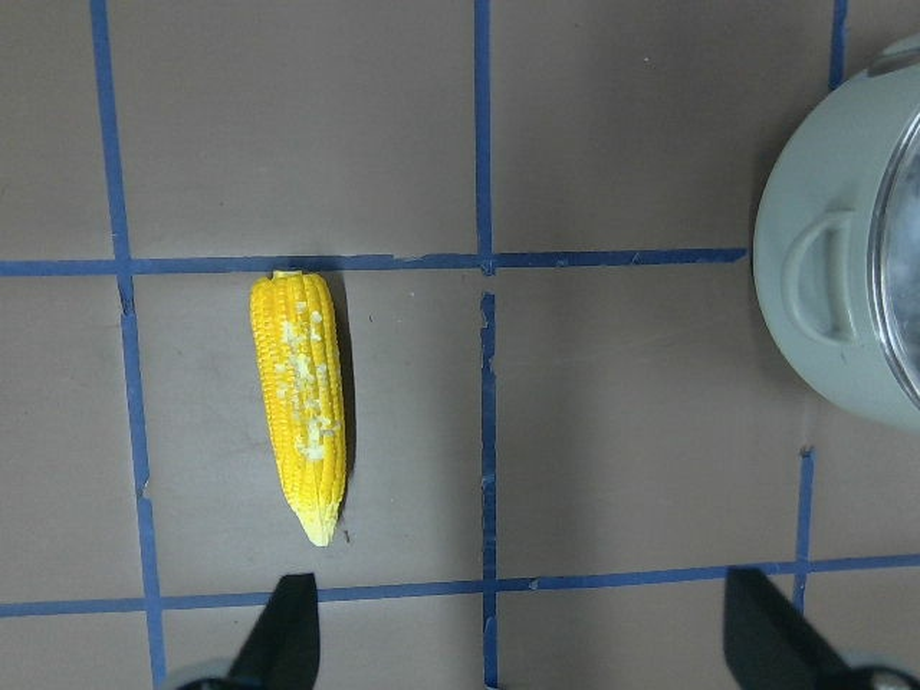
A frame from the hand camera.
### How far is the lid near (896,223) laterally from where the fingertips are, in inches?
8.1 right

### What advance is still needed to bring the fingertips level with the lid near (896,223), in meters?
0.190

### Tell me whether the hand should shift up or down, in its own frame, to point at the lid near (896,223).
up

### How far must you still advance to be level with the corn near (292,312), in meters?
0.247

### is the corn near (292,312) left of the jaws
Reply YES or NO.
YES

